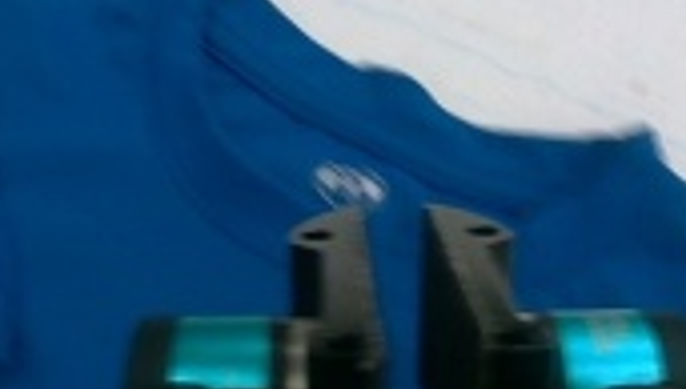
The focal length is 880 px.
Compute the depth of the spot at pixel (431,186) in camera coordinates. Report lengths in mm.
210
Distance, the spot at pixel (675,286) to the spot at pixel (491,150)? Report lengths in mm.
54
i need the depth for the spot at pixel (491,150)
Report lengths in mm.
217
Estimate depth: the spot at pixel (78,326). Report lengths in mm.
191
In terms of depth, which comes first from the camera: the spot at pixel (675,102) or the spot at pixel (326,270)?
spot at pixel (326,270)
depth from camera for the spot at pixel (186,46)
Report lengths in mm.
234
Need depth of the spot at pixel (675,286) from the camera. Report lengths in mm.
191
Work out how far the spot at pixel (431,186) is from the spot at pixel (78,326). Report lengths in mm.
88
